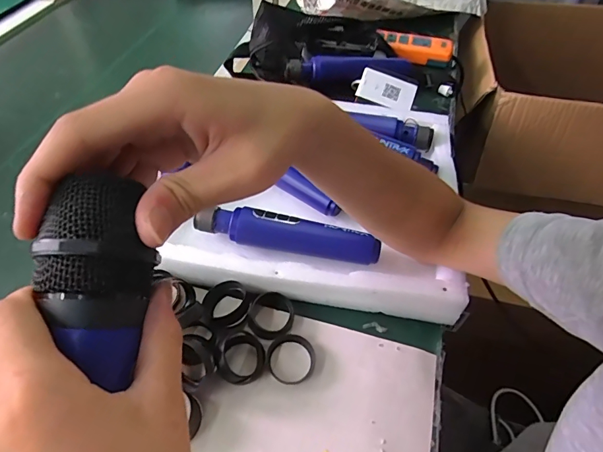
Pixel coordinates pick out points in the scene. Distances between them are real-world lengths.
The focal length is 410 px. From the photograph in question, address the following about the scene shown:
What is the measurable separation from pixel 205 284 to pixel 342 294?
0.139 meters

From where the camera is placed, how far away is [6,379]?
126 millimetres

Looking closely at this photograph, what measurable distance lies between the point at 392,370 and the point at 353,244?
124mm

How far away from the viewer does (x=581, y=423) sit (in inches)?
11.30

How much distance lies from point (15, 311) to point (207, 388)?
9.40 inches

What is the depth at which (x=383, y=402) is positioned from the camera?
0.357 metres

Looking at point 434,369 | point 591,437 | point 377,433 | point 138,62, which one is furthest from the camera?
point 138,62

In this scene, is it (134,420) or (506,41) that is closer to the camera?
(134,420)

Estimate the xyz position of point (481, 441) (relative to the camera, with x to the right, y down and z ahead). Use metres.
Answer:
(0.216, 0.260, 0.490)

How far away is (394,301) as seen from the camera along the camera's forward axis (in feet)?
1.270

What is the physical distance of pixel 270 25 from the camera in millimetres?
625

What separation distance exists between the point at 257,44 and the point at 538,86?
2.523 feet

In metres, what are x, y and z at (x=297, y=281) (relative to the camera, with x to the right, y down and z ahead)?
(-0.003, 0.053, 0.384)

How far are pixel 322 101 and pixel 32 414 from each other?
0.195 m

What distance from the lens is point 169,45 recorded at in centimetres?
91.0

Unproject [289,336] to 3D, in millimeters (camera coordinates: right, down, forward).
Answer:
(-12, 104, 385)

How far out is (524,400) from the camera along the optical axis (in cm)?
50.3

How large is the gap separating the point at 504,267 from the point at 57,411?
0.307 m

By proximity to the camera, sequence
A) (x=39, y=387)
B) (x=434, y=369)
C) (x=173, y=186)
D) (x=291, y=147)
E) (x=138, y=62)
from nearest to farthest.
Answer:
1. (x=39, y=387)
2. (x=173, y=186)
3. (x=291, y=147)
4. (x=434, y=369)
5. (x=138, y=62)

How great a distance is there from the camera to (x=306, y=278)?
0.384m

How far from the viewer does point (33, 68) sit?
2.274 feet

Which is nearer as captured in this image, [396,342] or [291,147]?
[291,147]

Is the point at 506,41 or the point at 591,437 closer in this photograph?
the point at 591,437
